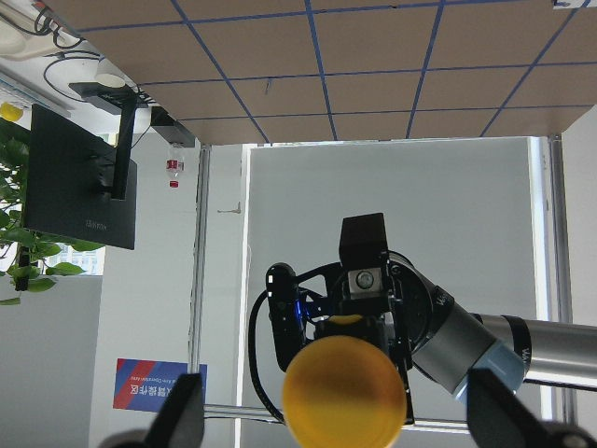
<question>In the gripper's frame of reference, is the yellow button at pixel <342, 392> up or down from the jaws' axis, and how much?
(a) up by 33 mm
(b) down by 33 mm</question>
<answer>b</answer>
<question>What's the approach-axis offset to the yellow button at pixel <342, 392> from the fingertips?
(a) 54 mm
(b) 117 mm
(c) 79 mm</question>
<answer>a</answer>
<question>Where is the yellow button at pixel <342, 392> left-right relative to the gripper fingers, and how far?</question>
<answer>Right by 9 mm.</answer>
